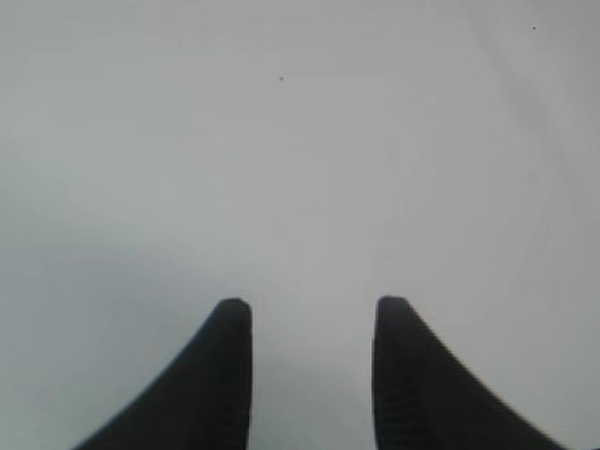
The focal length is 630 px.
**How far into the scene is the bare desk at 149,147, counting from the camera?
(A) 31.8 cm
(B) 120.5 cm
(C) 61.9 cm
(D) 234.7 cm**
A

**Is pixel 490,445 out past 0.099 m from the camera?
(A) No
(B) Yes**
A

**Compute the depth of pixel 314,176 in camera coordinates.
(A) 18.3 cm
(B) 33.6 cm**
B

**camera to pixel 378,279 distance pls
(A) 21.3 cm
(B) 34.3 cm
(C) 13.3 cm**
B

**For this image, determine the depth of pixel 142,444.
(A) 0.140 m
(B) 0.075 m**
B

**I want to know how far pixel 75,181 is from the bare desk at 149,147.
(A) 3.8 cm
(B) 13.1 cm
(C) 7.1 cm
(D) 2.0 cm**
A

